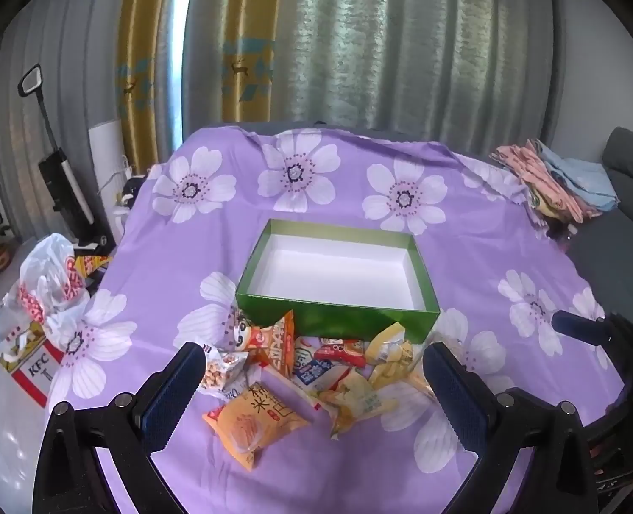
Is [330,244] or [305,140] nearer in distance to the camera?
[330,244]

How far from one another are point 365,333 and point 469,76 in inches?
48.47

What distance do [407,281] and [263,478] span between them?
398 millimetres

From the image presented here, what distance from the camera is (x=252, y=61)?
2.629 feet

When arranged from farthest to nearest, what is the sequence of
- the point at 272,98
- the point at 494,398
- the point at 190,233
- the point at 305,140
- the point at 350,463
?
the point at 272,98 → the point at 305,140 → the point at 190,233 → the point at 350,463 → the point at 494,398

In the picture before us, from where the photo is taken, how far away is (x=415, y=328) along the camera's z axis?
0.331 meters

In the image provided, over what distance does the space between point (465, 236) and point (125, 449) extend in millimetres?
732

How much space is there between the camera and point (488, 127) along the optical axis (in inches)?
38.56

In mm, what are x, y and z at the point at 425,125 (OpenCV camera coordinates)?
(486, -591, 989)

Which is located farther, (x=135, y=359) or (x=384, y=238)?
(x=384, y=238)

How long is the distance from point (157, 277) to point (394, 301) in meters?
0.425

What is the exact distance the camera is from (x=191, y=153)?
0.637 meters

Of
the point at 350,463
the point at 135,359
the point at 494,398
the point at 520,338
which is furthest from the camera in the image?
the point at 520,338

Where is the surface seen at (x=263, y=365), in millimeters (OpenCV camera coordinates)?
(-69, 139, 313)

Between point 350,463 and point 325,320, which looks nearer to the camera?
point 350,463

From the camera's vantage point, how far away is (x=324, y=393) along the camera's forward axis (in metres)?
0.255

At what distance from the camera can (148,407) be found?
58mm

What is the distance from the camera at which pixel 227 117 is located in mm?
955

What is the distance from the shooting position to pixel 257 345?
28.6 centimetres

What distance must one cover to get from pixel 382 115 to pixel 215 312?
1.017 metres

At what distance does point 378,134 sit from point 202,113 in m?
0.750

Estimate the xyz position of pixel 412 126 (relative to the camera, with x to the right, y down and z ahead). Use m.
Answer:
(0.428, -0.584, 1.008)

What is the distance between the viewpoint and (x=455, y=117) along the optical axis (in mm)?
968
